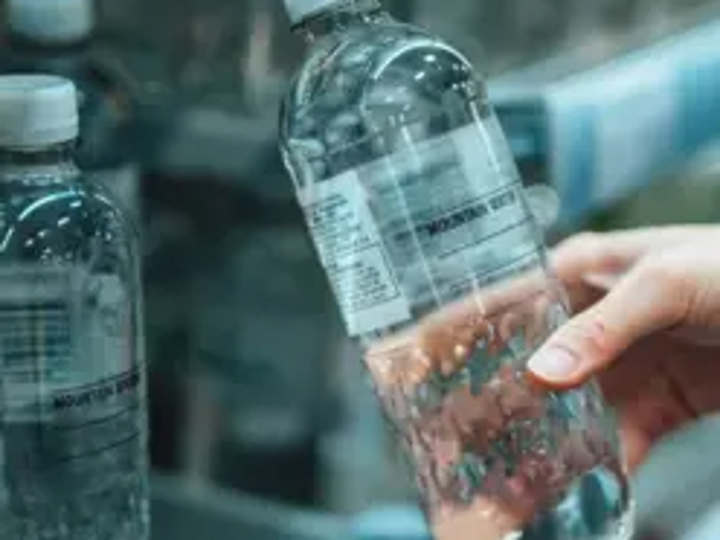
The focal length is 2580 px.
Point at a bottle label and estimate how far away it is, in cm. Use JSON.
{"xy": [422, 227], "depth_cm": 78.1}
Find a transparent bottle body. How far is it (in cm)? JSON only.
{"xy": [451, 300], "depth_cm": 79.6}
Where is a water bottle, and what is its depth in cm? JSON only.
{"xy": [65, 396], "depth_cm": 78.4}
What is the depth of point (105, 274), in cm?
80.1
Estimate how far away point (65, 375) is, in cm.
78.3
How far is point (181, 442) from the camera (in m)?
1.12
